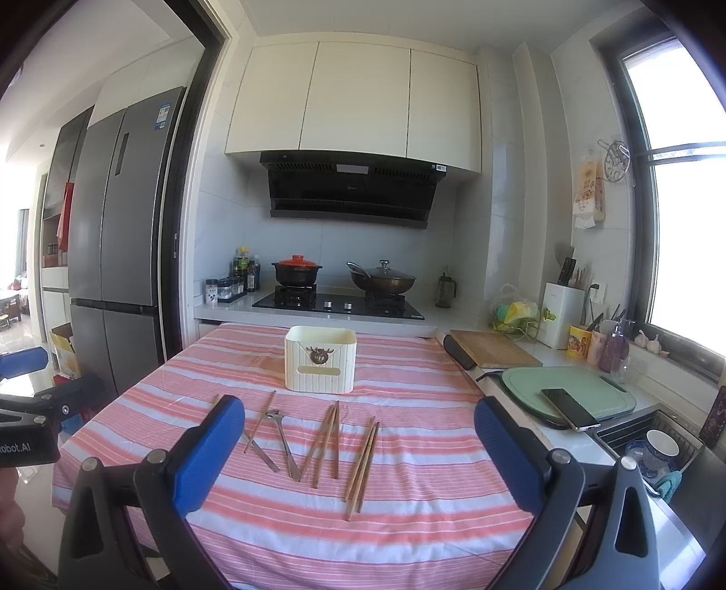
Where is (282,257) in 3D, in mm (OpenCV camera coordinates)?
(-451, -335, 1586)

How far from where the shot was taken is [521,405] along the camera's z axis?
48.0cm

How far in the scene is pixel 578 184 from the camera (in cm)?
80.5

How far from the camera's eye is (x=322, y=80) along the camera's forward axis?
1021 millimetres

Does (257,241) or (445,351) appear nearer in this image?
(445,351)

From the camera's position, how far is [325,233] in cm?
156.8

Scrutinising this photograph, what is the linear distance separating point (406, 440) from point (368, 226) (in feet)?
4.322

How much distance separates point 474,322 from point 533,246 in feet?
1.472

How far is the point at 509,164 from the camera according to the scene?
1030mm

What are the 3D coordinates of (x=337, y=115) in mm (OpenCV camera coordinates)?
(-96, -939, 1073)

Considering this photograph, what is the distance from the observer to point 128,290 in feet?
3.172

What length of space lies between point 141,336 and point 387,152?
143.3 centimetres

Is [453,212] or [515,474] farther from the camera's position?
[453,212]

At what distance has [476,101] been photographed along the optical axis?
105.4 centimetres

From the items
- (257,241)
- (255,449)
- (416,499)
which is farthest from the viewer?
(257,241)

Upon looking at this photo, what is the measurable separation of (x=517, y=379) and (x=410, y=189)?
112.1cm

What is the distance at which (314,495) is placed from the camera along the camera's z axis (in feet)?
1.078
